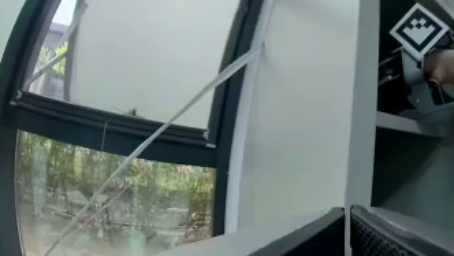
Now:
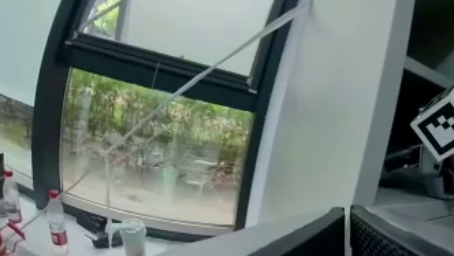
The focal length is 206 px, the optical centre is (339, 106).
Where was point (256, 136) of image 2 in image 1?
[221, 190]
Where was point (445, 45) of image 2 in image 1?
hidden
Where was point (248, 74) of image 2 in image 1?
[205, 127]
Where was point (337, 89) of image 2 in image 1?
[296, 164]
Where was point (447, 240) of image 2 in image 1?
on the gripper
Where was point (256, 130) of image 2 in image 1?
[220, 185]
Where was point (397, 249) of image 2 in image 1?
on the gripper
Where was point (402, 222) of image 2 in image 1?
on the gripper
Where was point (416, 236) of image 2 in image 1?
on the gripper
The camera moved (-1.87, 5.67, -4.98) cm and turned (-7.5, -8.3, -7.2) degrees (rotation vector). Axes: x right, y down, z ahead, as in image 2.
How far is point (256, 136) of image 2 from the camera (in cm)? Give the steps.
Same point in image 1: (221, 190)
Lens distortion: too large to triangulate
Depth by eye ~ 78.6 cm
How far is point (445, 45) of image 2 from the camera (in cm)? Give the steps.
Same point in image 1: hidden, so can't triangulate
Depth by eye ~ 48.8 cm
